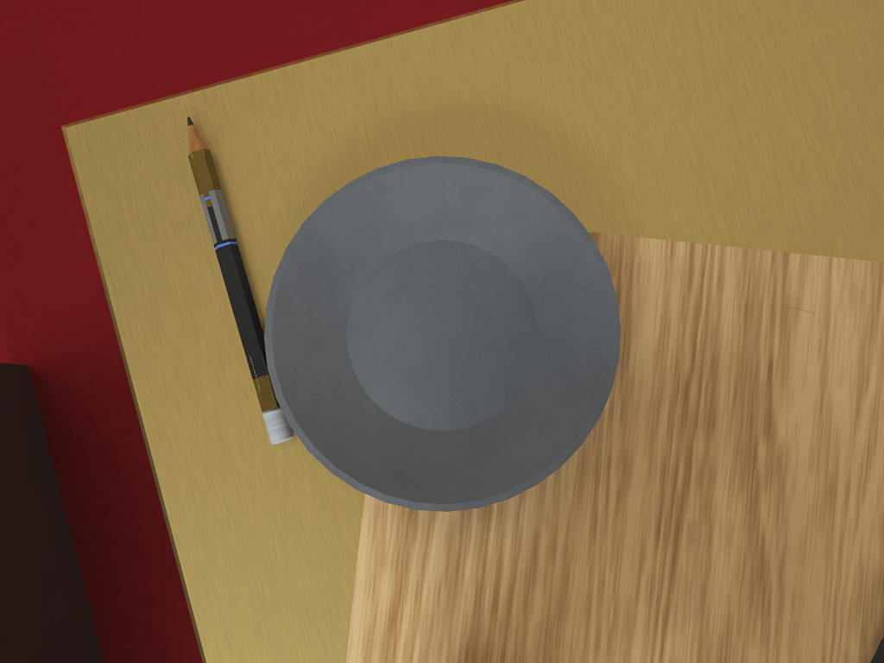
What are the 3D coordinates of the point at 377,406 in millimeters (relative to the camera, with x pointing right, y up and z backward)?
(-27, -31, -479)

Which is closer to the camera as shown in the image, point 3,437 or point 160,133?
point 160,133

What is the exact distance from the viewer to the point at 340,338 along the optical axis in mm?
480

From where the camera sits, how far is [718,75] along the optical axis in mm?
492

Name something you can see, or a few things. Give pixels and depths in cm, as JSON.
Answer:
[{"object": "pencil", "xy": [236, 283], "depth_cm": 47.8}]

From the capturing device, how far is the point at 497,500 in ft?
1.50

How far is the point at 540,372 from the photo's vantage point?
478 millimetres

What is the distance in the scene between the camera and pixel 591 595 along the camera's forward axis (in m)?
0.48

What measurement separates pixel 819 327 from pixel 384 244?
7.41 inches

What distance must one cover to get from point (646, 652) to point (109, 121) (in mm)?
321

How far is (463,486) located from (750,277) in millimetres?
152

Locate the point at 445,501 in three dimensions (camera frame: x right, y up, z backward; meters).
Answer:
(0.002, -0.069, -0.458)

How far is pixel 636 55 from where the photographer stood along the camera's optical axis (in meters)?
0.49

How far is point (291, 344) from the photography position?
18.39 inches

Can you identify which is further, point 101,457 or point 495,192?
point 101,457

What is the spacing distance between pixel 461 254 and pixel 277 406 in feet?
0.33

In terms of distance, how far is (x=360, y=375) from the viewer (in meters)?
0.48

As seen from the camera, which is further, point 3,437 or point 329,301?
point 3,437
